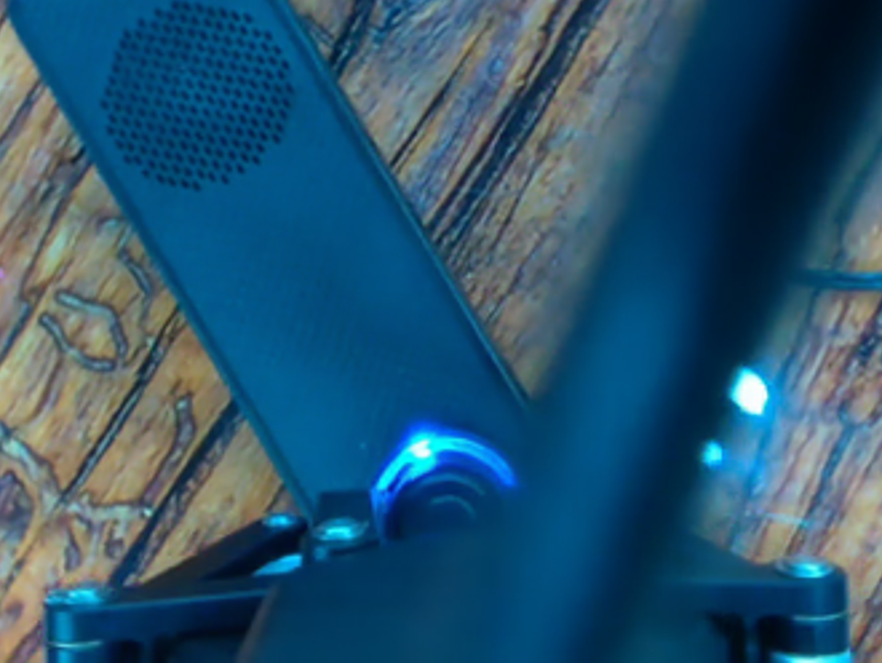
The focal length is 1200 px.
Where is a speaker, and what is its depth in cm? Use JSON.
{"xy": [161, 33], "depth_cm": 28.1}
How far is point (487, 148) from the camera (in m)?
0.340
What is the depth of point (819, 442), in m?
0.340
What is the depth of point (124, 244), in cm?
33.7
